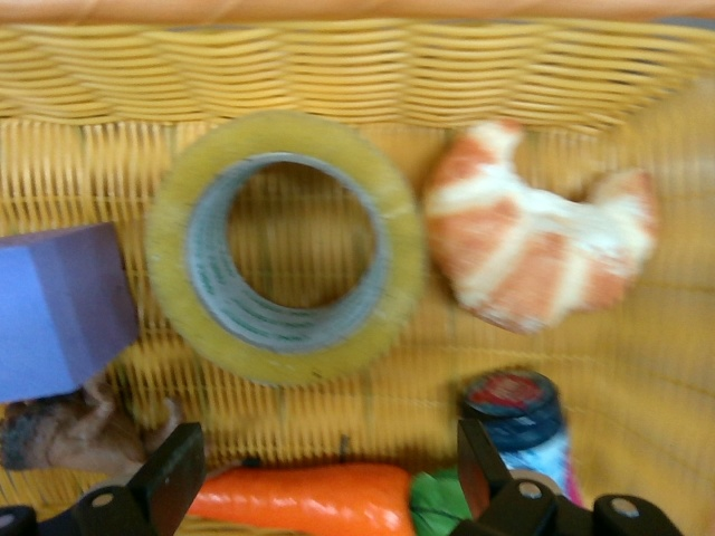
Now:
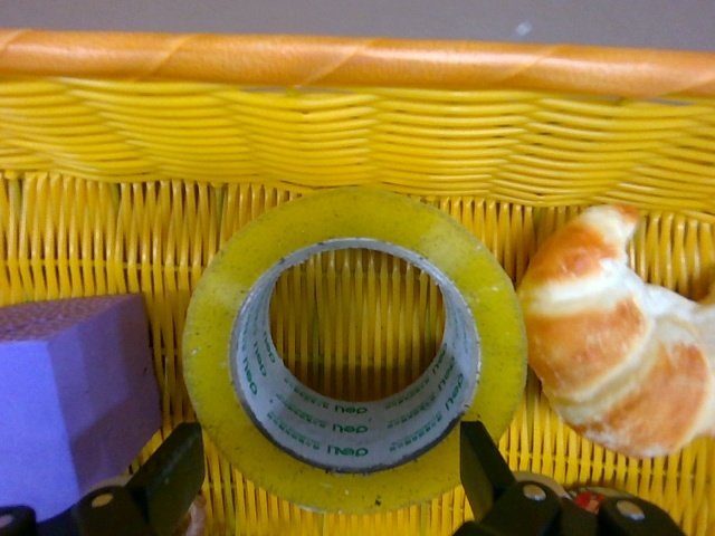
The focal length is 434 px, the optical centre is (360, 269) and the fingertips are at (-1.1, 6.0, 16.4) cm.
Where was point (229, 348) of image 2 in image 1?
[183, 252]
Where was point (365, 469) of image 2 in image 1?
[306, 349]
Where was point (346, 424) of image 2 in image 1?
[294, 322]
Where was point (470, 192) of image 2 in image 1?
[383, 118]
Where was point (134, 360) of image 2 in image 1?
[108, 277]
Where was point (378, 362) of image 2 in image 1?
[317, 273]
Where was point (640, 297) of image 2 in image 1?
[521, 197]
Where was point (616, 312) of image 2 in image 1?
[495, 208]
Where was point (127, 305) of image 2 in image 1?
[99, 229]
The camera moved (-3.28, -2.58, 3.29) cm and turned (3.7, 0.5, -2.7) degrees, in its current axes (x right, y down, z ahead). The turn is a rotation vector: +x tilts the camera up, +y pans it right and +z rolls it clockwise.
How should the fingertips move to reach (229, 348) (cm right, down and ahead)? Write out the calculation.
In image 1: (183, 252)
Lens distortion: small
Corrected for the turn = (183, 252) rotated by (-3.7, -0.5, 2.7) degrees = (179, 272)
Parallax in y = 272 - 348 = -76 px
Pixels from centre = 272 - 269 = 3 px
Depth = (focal length * move down - pixels from centre * move ahead) / parallax = (434 * (-2.58) - 3 * 3.29) / (-76) = (-1119.72 - 9.87) / (-76) = -1129.59 / (-76) = 14.9 cm
Right of the camera = (x - centre x) * depth / focal length = (229 - 360) * 14.9 / 434 = -4.5 cm
Down from the camera = (y - centre y) * depth / focal length = (348 - 269) * 14.9 / 434 = 2.7 cm
Offset = (right, down, depth) - fingertips = (-4.5, 2.7, 14.9) - (-1.1, 6.0, 16.4) = (-3.4, -3.3, -1.5) cm
Between the fingers? no
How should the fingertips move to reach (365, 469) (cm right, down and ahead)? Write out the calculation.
In image 1: (306, 349)
Lens distortion: small
Corrected for the turn = (306, 349) rotated by (-3.7, -0.5, 2.7) degrees = (297, 376)
Parallax in y = 376 - 469 = -93 px
Pixels from centre = 376 - 269 = 107 px
Depth = (focal length * move down - pixels from centre * move ahead) / parallax = (434 * (-2.58) - 107 * 3.29) / (-93) = (-1119.72 - 352.03) / (-93) = -1471.75 / (-93) = 15.8 cm
Right of the camera = (x - centre x) * depth / focal length = (365 - 360) * 15.8 / 434 = 0.2 cm
Down from the camera = (y - centre y) * depth / focal length = (469 - 269) * 15.8 / 434 = 7.3 cm
Offset = (right, down, depth) - fingertips = (0.2, 7.3, 15.8) - (-1.1, 6.0, 16.4) = (1.3, 1.3, -0.6) cm
Between the fingers? maybe
